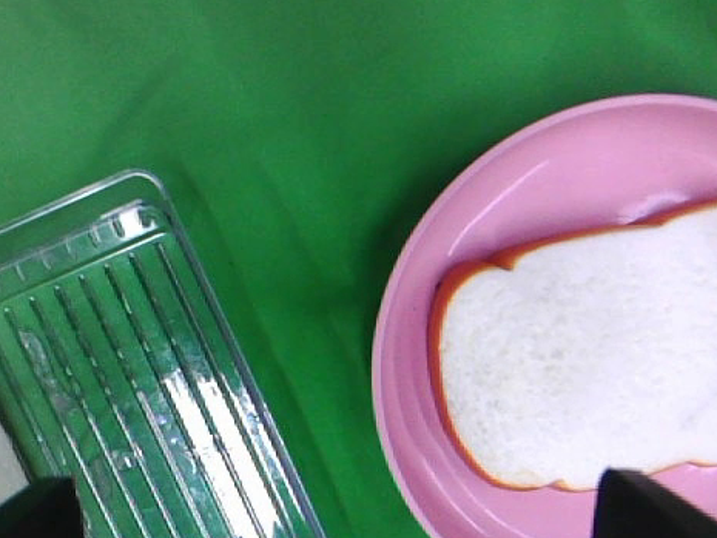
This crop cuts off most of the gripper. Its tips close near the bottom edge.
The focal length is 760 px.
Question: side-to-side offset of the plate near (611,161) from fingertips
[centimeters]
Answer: Right 11.4 cm.

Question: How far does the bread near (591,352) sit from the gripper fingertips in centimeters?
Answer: 20.9 cm.

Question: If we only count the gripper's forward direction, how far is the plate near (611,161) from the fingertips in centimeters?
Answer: 21.0 cm.

